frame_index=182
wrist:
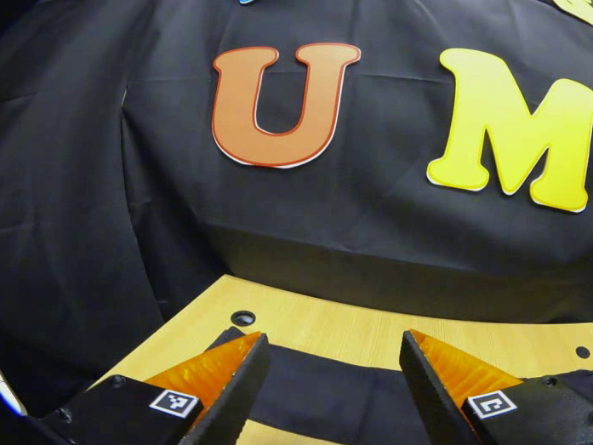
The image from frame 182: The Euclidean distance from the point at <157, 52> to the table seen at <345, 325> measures 87 centimetres.
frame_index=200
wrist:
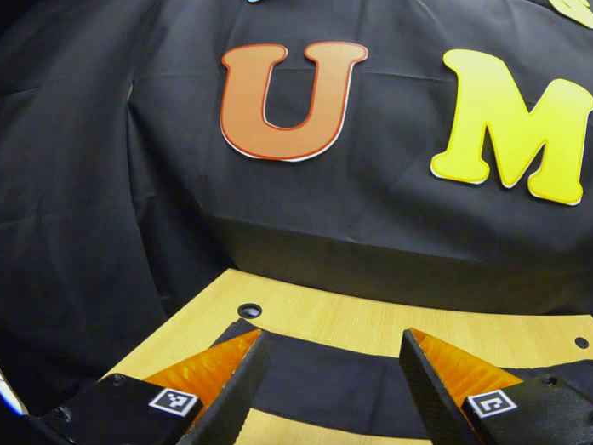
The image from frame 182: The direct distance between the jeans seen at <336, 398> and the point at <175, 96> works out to 76 centimetres.
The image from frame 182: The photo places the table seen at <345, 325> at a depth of 55 centimetres.
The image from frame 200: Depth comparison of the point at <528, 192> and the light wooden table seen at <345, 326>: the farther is the light wooden table seen at <345, 326>.
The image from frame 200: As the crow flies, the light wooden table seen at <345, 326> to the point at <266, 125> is 50 centimetres.
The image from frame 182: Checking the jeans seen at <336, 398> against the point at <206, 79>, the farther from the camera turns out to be the point at <206, 79>.
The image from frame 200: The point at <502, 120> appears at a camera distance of 36 centimetres.
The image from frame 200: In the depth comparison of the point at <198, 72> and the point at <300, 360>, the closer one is the point at <300, 360>.
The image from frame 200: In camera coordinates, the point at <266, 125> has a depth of 52 centimetres.
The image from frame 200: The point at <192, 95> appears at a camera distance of 54 centimetres.
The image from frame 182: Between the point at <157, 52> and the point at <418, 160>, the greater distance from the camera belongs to the point at <157, 52>.
